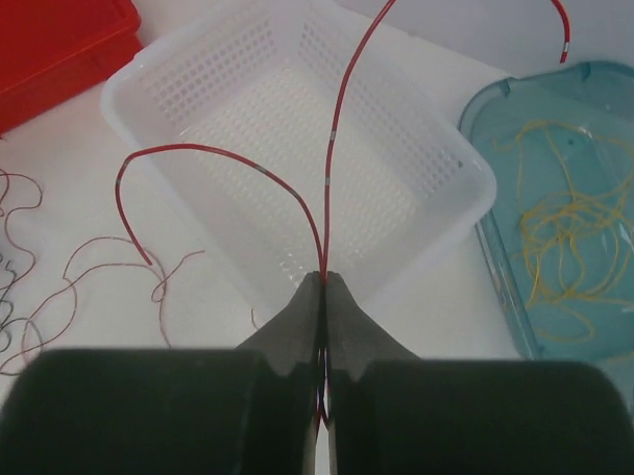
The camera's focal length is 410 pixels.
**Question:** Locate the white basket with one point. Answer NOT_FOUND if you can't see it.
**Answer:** x=455, y=161

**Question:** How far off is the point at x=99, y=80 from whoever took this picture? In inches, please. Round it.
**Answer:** 20

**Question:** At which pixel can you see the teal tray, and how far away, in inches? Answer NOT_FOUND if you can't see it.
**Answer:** x=489, y=121, 19 in

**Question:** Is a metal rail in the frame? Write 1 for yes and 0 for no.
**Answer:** 0

